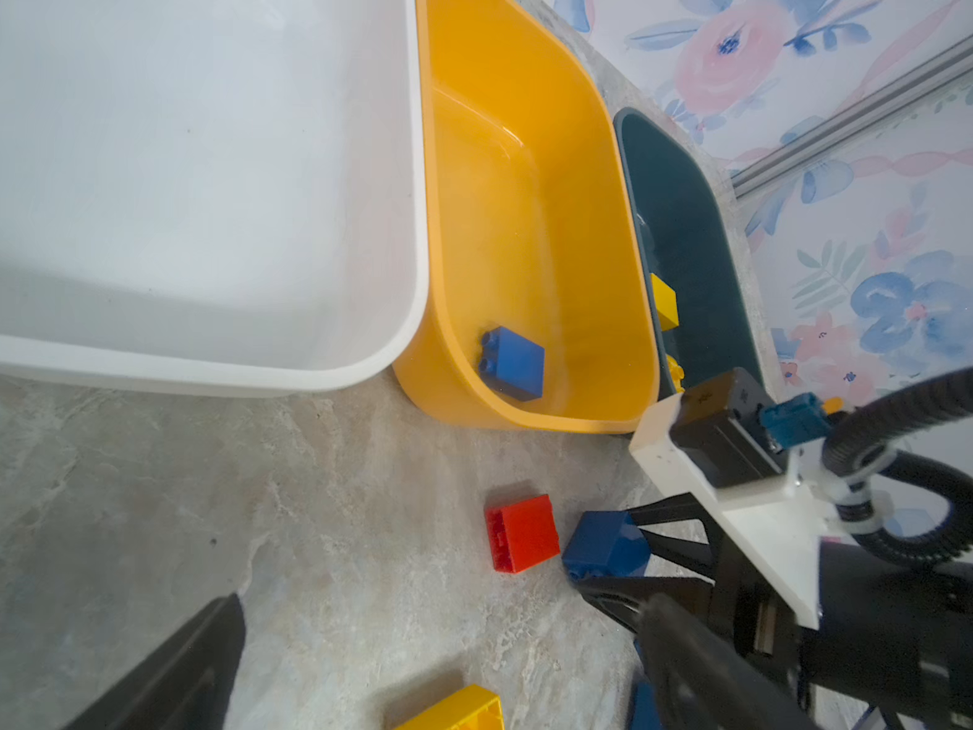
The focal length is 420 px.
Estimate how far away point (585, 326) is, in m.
0.29
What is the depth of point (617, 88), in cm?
48.6
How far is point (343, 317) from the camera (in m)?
0.20
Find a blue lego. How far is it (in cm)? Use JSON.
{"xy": [513, 363], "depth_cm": 24.7}
